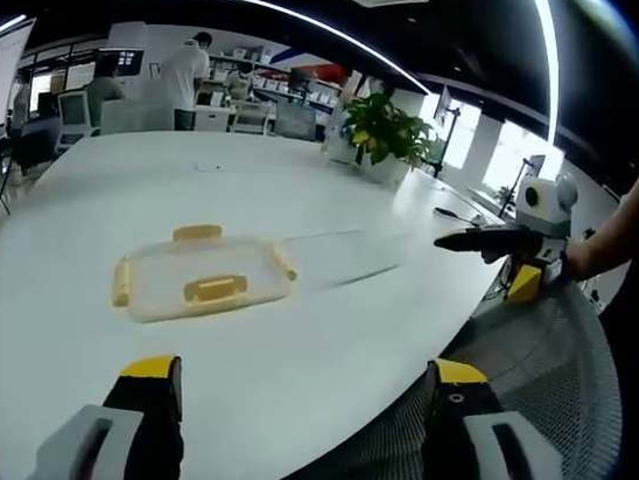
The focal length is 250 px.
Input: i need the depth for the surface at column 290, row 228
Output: ~402 millimetres.
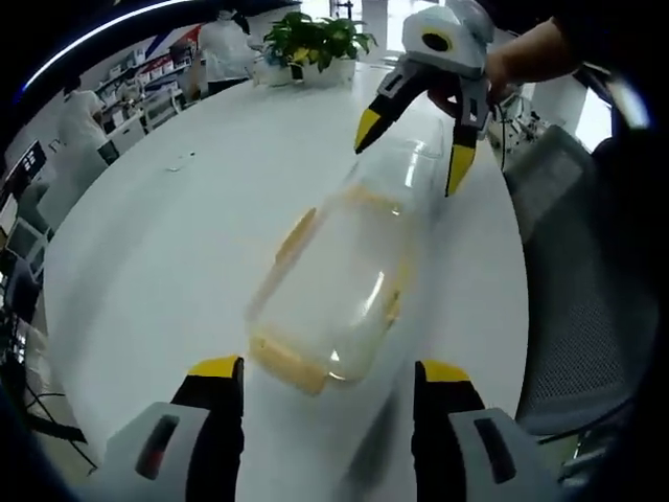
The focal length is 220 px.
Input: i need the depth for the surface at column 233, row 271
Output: ~201 millimetres.
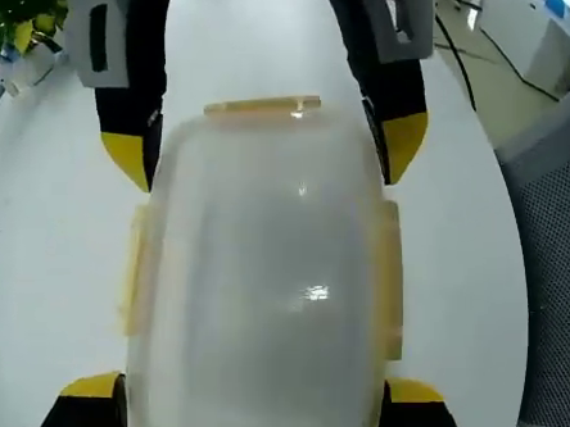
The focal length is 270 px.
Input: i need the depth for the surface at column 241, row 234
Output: ~146 millimetres.
